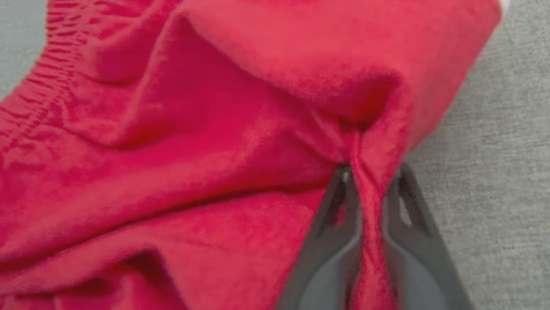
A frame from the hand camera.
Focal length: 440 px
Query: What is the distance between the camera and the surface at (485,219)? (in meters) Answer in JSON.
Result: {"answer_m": 0.118}
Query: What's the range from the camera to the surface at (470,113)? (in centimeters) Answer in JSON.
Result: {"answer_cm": 13.7}
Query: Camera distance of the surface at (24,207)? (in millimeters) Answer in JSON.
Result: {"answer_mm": 127}
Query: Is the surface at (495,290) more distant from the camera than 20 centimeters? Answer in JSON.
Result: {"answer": false}
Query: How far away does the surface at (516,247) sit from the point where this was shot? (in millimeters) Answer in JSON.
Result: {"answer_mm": 111}
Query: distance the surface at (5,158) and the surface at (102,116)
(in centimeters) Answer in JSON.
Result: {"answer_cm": 2.7}
